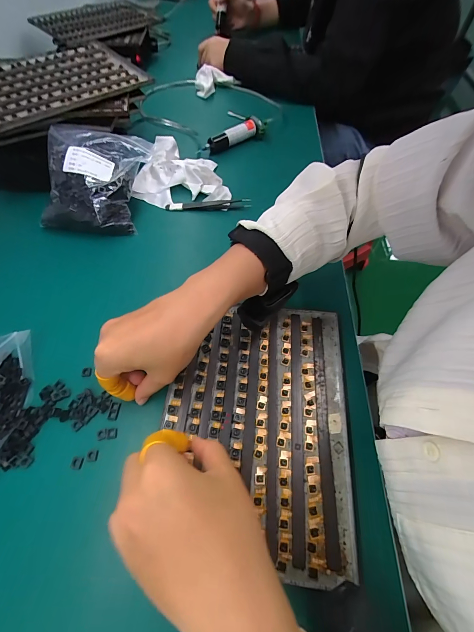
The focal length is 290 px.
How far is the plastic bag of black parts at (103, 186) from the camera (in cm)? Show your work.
Endpoints: (101, 129), (90, 233)
Real size ≈ 14.9 cm
Size in the image = sqrt((101 - 90)^2 + (233 - 129)^2) = 105 px
Depth = focal length * real size / size in the image = 290 * 14.9 / 105 = 41.2 cm
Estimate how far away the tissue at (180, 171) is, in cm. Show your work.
Endpoints: (131, 194), (231, 194)
Real size ≈ 16.5 cm
Size in the image = 231 - 131 = 100 px
Depth = focal length * real size / size in the image = 290 * 16.5 / 100 = 47.9 cm
